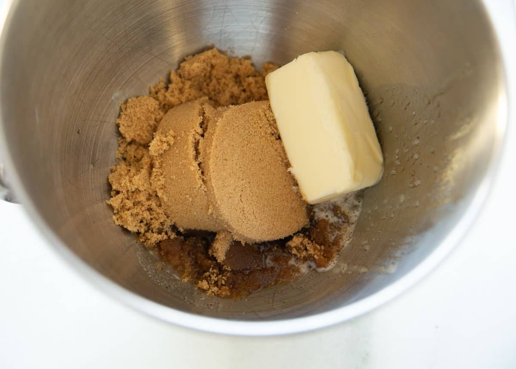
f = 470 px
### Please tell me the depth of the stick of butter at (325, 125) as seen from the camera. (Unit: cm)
24 cm

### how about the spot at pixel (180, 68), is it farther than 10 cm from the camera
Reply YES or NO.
YES

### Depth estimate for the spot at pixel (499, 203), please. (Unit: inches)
11 in

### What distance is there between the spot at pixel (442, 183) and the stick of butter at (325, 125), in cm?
6 cm

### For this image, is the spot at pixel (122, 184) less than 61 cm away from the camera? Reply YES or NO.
YES

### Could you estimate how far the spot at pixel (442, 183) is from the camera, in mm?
220 mm

